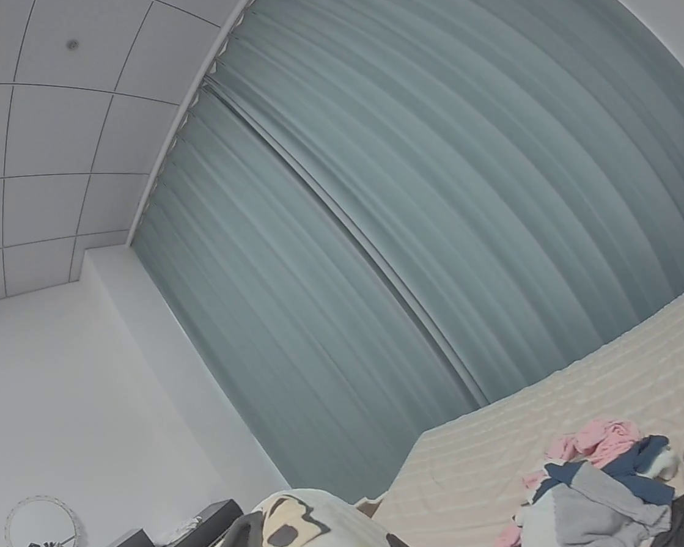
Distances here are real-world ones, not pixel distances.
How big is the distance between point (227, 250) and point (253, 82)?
1089mm

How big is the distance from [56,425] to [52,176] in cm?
175.5

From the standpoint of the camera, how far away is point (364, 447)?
5.915ft

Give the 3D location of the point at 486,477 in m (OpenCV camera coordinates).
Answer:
(0.452, 0.548, 0.784)

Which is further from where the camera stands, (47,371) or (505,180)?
(47,371)

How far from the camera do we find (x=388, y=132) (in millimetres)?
1540

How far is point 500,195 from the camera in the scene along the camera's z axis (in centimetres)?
137.2

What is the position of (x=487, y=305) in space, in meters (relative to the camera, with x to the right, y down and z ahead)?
(0.667, 0.121, 1.442)

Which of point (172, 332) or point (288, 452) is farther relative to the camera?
point (172, 332)

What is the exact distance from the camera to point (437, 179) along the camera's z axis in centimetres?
147.8

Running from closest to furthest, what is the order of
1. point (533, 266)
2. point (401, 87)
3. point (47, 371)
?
point (533, 266), point (401, 87), point (47, 371)

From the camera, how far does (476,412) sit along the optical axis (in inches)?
49.24

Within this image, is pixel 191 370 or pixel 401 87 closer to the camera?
pixel 401 87

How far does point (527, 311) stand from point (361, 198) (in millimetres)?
926

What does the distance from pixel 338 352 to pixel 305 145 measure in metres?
1.168

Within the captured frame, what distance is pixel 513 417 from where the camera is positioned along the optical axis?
3.313 feet

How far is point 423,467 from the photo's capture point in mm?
1080

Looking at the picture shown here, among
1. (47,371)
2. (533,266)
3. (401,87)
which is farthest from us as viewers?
(47,371)

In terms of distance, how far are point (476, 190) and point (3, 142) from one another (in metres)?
2.447

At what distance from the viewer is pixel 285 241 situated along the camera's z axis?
1.867 metres

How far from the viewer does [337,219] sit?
5.604 ft

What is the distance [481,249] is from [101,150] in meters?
2.337

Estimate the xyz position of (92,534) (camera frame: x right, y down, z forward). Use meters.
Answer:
(-1.529, 1.620, 1.137)
